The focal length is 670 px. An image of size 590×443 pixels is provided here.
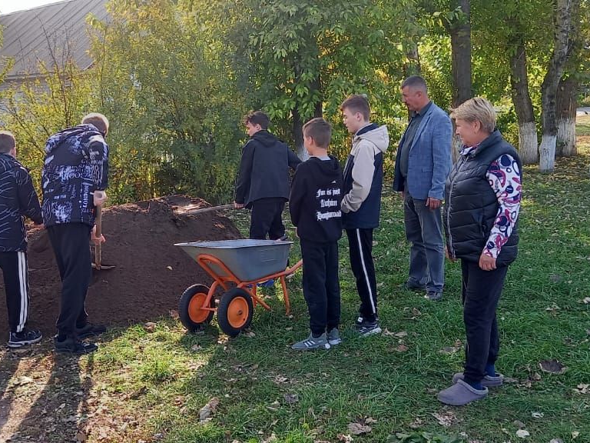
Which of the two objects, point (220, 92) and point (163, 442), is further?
point (220, 92)

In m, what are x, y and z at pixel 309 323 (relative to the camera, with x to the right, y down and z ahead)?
(0.11, 0.77, 5.09)

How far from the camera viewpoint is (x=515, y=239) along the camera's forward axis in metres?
3.70

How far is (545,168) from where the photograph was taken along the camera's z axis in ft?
48.4

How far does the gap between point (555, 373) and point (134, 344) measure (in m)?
3.06

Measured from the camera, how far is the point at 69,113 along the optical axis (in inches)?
366

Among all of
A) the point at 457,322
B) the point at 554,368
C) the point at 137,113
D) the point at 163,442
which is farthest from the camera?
the point at 137,113

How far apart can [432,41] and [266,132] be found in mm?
10869

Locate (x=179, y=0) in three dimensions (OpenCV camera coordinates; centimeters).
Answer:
(-193, -368, 1126)

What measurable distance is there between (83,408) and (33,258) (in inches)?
95.4

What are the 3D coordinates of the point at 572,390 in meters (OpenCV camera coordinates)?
(1.71, 1.04, 4.15)

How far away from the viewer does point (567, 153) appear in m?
17.8

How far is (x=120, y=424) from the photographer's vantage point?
394cm

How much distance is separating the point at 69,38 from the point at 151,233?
444cm

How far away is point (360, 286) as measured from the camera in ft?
16.7

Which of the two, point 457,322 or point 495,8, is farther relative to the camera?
point 495,8

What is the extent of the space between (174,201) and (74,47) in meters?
4.06

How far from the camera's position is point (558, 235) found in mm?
8251

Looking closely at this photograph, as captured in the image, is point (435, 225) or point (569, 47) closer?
point (435, 225)

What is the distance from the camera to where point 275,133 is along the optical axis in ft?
39.9

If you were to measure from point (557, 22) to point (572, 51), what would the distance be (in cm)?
65

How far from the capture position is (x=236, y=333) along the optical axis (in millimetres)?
5217

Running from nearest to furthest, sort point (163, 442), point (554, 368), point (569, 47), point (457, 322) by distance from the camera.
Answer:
point (163, 442) < point (554, 368) < point (457, 322) < point (569, 47)
